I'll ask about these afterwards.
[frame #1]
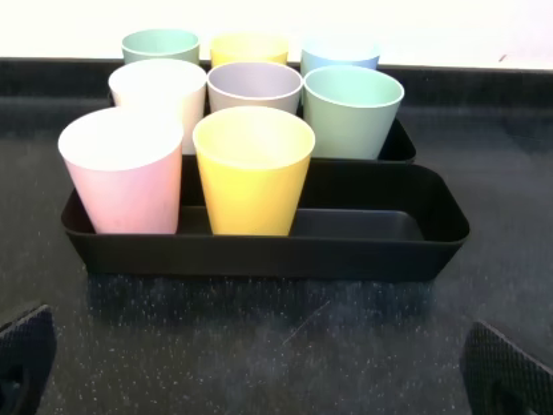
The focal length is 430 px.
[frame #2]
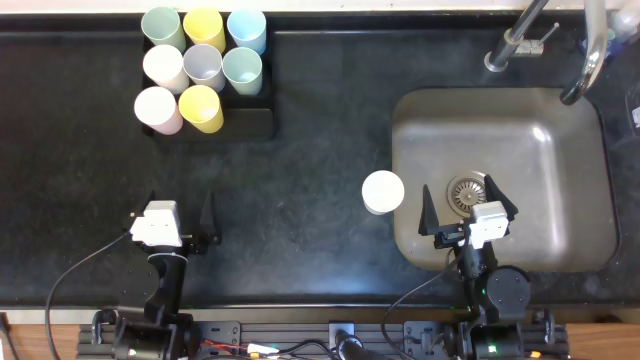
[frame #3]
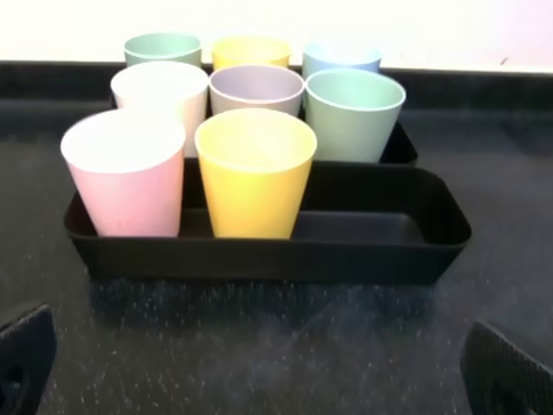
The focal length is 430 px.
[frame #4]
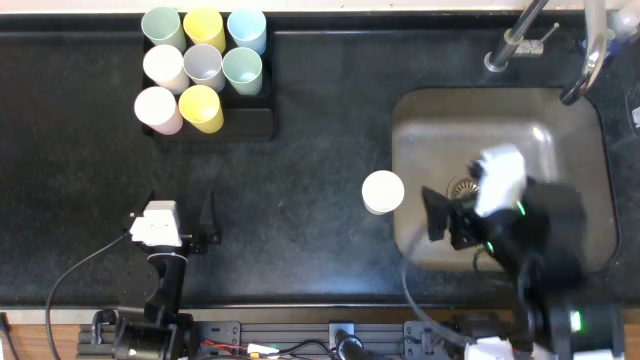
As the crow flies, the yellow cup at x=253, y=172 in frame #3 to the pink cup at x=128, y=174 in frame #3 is 6.9 centimetres.
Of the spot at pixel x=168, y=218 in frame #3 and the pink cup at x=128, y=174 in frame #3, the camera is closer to the pink cup at x=128, y=174 in frame #3.
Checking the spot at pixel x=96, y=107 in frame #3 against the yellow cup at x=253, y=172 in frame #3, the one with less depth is the yellow cup at x=253, y=172 in frame #3.
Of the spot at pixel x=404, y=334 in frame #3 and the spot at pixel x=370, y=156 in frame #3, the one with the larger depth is the spot at pixel x=370, y=156 in frame #3.
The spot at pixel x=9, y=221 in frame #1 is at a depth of 31.4 centimetres.
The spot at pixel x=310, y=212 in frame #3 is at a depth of 34.1 centimetres.
